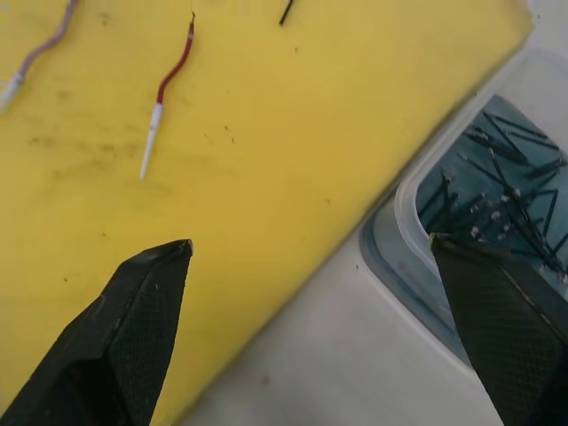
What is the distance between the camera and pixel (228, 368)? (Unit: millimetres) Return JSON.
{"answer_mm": 164}
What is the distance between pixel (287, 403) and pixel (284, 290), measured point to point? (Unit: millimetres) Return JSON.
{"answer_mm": 54}
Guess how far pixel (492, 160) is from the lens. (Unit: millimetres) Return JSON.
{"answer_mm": 258}
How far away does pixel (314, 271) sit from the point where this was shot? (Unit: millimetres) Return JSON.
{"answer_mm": 187}
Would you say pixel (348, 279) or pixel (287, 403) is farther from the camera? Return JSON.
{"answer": "pixel (348, 279)"}
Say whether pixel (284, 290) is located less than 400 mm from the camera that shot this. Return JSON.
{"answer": true}
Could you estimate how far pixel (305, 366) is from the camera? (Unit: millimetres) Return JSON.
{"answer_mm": 177}
